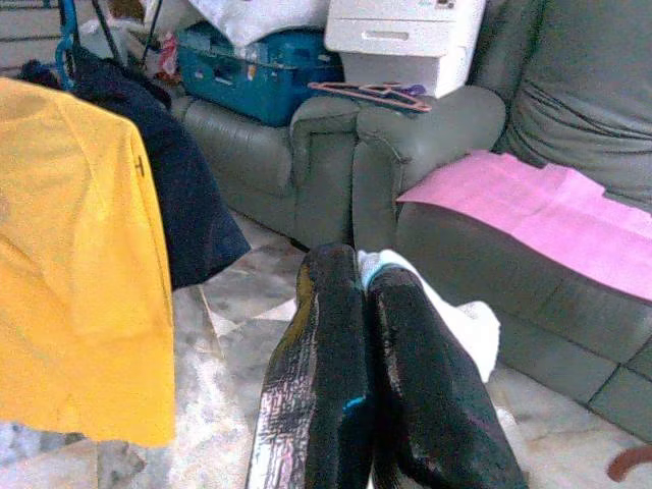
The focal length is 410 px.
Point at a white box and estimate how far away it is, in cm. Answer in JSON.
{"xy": [413, 41], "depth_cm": 105.9}
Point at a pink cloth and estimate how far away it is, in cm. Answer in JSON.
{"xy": [551, 208], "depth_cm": 93.0}
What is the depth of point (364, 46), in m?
1.11
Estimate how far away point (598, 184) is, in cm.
110.0
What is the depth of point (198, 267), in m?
0.56
